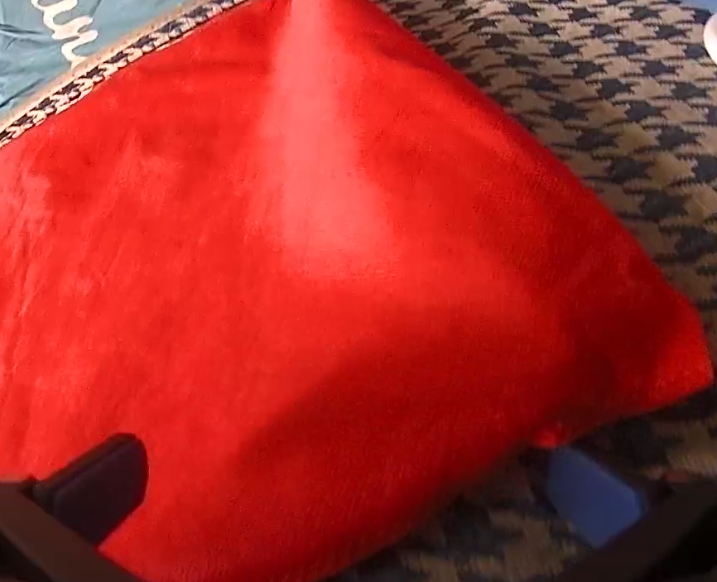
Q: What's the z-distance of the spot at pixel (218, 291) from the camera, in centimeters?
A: It's about 23.0 centimeters away.
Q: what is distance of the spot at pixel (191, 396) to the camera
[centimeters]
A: It's 19.8 centimeters away.
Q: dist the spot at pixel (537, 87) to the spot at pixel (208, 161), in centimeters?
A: About 16.0 centimeters apart.
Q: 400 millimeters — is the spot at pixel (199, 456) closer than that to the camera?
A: yes
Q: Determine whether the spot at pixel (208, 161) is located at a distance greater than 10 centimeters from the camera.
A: yes
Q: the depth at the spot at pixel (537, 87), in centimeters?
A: Somewhere near 24.6 centimeters.
